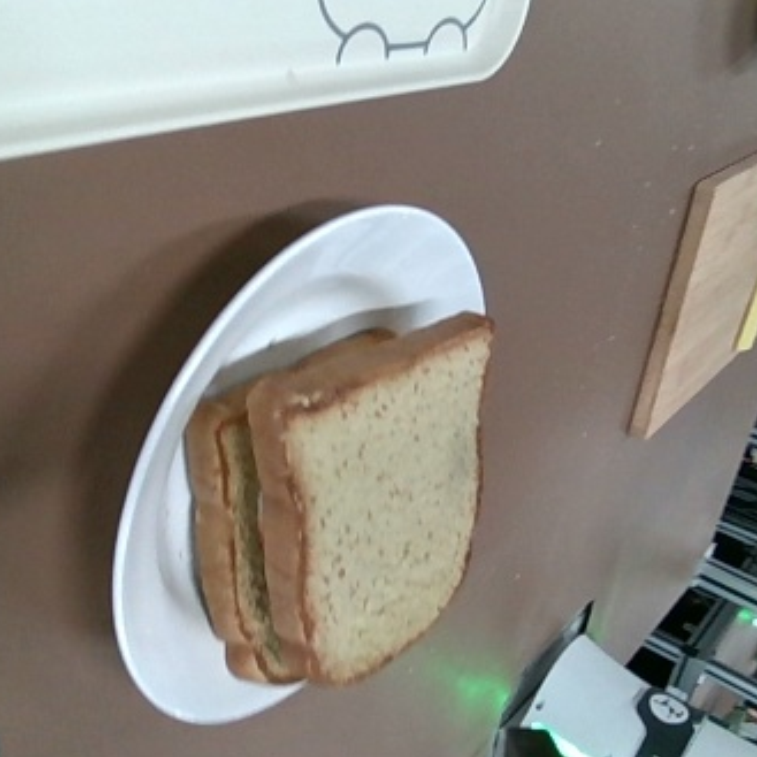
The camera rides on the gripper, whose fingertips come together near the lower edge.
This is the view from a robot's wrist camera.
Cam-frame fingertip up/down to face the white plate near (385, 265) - up
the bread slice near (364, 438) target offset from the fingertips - 3 cm to the right, 4 cm up, 17 cm forward
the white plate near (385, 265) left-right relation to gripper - right
